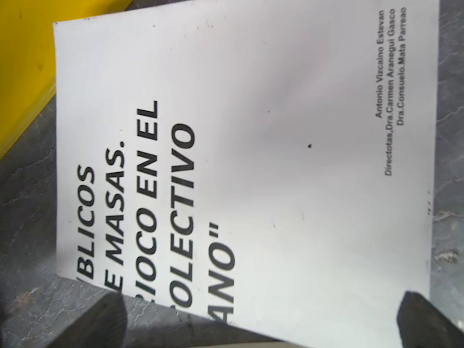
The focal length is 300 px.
Question: I need to line up with the large white book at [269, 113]. How far sideways?
Answer: right by 0.6 centimeters

Question: Checking: how far is the large white book from my camera right now?
(A) 14.1 centimeters
(B) 10.0 centimeters
Answer: (A)

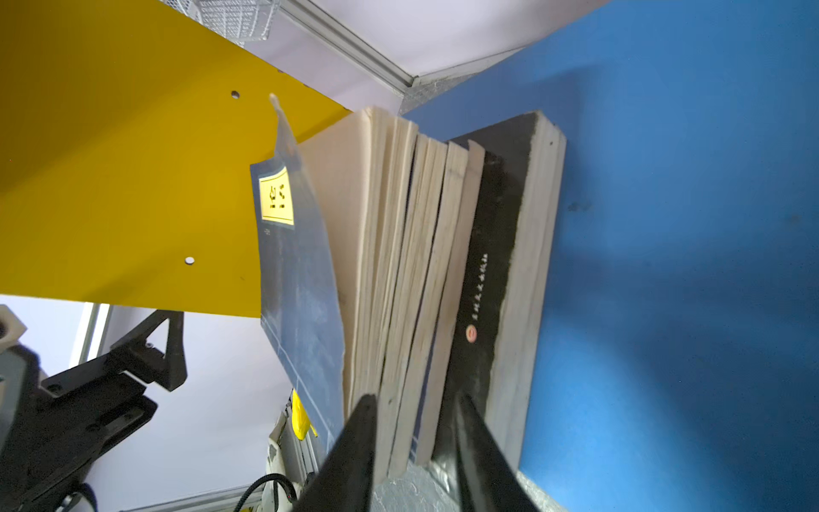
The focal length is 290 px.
Question: I need to line up with the top navy cover at [297, 274]. How far sideways?
(A) right by 6.1 centimeters
(B) left by 6.1 centimeters
Answer: (B)

Question: Checking: how far is the top navy cover at [297, 274] from my camera right now?
(A) 26.6 centimeters
(B) 15.6 centimeters
(C) 9.2 centimeters
(D) 5.4 centimeters
Answer: (B)

